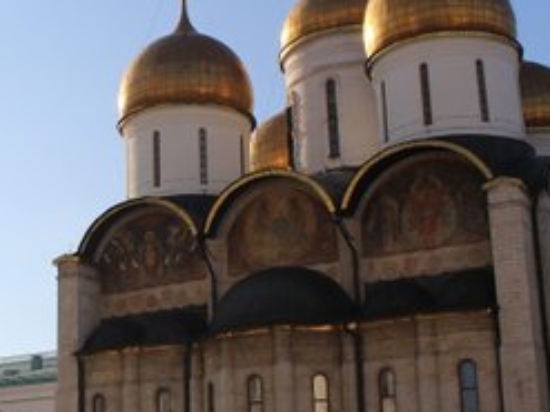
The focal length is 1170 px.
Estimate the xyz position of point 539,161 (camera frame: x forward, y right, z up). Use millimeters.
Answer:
(23668, 5083, 844)

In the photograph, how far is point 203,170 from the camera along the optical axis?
92.8 feet

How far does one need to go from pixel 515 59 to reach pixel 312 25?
214 inches

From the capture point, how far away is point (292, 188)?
985 inches

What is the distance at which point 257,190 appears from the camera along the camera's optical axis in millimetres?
25382

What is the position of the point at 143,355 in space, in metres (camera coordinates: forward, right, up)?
(25.09, -2.83, -3.22)

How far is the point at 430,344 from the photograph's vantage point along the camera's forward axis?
22.2 m

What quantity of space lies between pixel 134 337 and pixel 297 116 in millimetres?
7642

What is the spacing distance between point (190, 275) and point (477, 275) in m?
6.65

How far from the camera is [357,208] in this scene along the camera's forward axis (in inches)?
953

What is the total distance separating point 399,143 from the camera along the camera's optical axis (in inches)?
961

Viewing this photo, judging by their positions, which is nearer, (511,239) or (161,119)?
(511,239)

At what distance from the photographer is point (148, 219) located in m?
26.9

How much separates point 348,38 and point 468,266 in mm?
8328

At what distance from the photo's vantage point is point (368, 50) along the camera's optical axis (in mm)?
26452

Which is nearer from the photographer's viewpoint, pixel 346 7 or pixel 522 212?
pixel 522 212

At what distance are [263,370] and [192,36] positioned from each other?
10.3 meters

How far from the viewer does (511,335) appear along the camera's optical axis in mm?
21500

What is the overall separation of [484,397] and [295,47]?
1155 cm

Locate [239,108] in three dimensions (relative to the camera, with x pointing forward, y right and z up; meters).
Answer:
(29.04, -0.89, 2.41)
